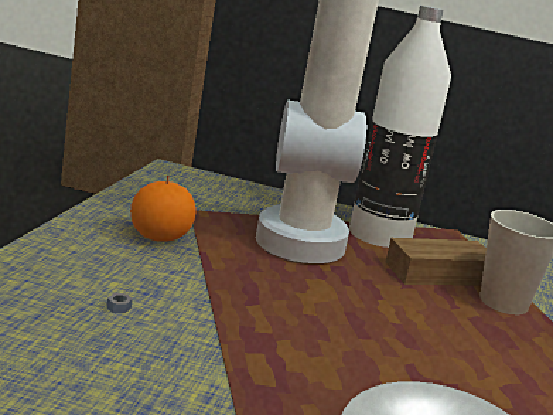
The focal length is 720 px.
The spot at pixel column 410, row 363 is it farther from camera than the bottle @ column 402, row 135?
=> no
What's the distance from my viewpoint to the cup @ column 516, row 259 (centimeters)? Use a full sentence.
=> From where the picture was taken, the cup @ column 516, row 259 is about 78.5 centimeters away.
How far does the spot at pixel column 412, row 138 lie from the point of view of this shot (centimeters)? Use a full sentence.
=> Looking through the camera, the spot at pixel column 412, row 138 is about 89.2 centimeters away.
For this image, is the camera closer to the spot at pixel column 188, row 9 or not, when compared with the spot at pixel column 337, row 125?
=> no
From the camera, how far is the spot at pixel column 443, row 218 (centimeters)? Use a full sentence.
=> Relative to the camera, the spot at pixel column 443, row 218 sits at a depth of 124.8 centimeters.
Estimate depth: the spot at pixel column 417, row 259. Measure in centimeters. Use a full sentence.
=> The distance between the lens and the spot at pixel column 417, row 259 is 83.8 centimeters.
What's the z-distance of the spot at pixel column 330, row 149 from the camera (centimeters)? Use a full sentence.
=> The spot at pixel column 330, row 149 is at a depth of 81.7 centimeters.
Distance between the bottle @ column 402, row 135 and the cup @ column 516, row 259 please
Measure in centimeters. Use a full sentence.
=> The bottle @ column 402, row 135 and the cup @ column 516, row 259 sit about 21.4 centimeters from each other.
